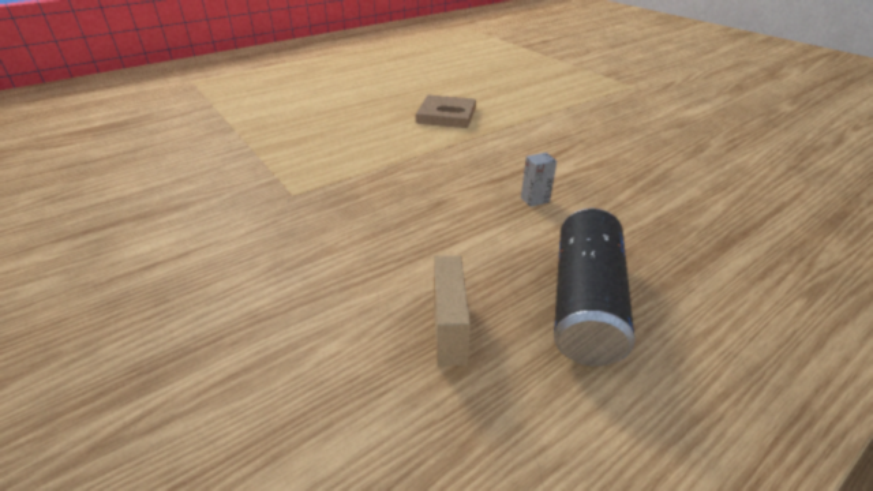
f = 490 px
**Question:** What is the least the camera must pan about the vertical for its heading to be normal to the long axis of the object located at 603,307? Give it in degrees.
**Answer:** 77 deg

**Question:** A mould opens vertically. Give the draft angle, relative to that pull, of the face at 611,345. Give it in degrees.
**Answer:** 0 deg

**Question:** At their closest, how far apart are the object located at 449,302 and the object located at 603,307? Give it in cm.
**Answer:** 6 centimetres

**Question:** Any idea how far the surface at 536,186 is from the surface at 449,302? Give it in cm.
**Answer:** 21 centimetres

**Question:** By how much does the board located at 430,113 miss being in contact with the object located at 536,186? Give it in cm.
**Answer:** 18 centimetres

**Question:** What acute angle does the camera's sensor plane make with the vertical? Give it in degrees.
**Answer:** 38 deg

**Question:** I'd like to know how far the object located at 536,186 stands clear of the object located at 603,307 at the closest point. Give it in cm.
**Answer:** 7 centimetres

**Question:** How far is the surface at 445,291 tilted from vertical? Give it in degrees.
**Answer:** 90 deg

